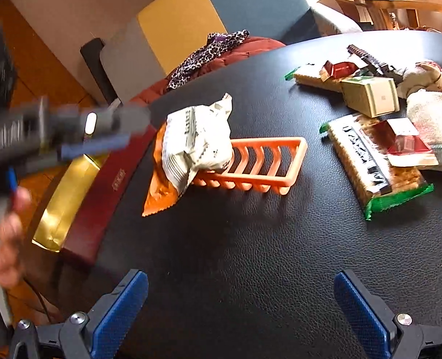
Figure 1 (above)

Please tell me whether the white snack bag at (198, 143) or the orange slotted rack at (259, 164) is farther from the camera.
the orange slotted rack
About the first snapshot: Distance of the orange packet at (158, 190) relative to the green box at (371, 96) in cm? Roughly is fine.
19cm
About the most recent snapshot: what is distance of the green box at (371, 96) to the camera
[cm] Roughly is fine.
14cm
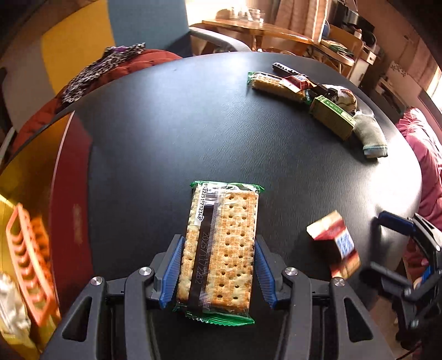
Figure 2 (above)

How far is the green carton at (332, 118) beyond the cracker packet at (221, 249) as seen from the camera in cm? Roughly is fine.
8cm
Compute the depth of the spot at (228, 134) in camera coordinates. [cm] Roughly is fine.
18cm
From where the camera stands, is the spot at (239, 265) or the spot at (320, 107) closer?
the spot at (239, 265)
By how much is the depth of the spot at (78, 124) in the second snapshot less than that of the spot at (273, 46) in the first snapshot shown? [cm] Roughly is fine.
42cm
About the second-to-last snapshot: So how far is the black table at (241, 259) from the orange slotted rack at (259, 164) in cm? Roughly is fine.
9cm
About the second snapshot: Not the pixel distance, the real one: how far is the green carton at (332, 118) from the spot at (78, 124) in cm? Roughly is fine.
34cm
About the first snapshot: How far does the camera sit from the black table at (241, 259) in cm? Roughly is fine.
16cm
